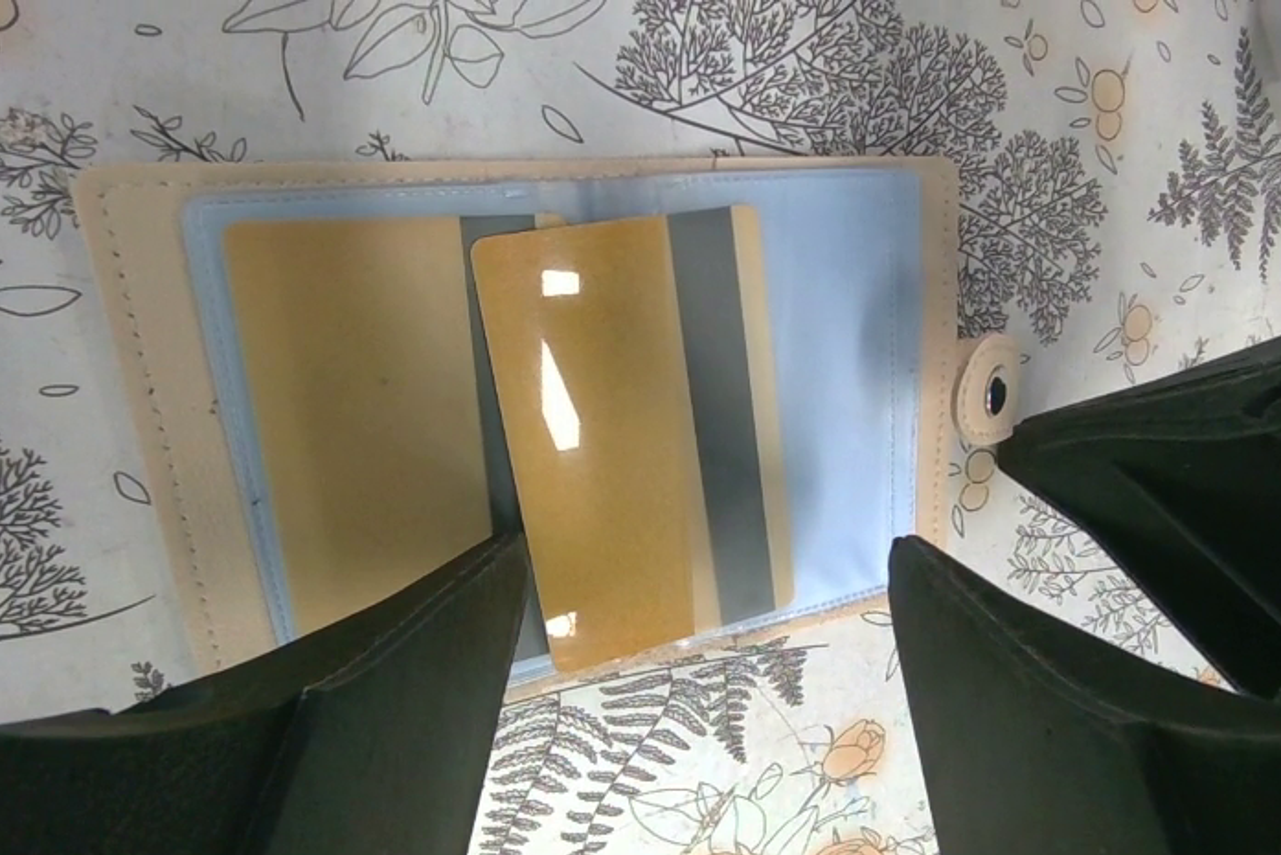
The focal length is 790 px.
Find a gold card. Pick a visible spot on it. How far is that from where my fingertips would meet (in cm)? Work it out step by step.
Where the fingertips would meet: pixel (709, 549), depth ≈ 14.9 cm
Gold card: pixel (627, 322), depth ≈ 15.5 cm
Forward = object depth - fingertip depth = 15.5 - 14.9 = 0.6 cm
Right of the fingertips ≈ -1.6 cm
Down from the fingertips ≈ -4.3 cm
Total distance = √(forward² + right² + down²) = √(0.6² + (-1.6)² + (-4.3)²) = 4.6 cm
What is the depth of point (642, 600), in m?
0.166
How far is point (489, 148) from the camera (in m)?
0.140
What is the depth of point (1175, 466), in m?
0.153
